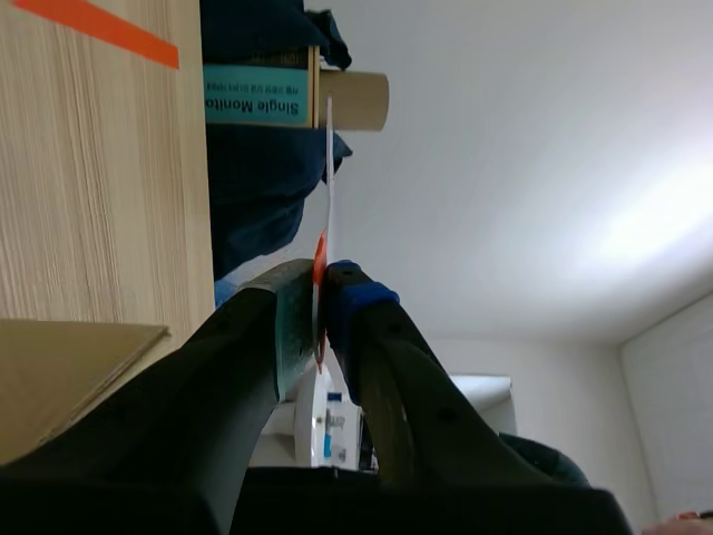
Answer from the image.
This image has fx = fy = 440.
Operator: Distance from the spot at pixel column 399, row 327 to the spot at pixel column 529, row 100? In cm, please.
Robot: 110.8 cm or so.
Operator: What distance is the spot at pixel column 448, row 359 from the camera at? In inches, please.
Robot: Its depth is about 96.6 in.
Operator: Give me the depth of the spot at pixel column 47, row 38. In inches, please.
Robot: 9.3 in or so.
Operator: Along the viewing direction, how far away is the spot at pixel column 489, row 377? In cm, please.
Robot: 239.3 cm from the camera.
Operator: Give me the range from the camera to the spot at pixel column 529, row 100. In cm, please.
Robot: Estimated at 104.5 cm.
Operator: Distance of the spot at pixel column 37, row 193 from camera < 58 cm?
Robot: Yes.
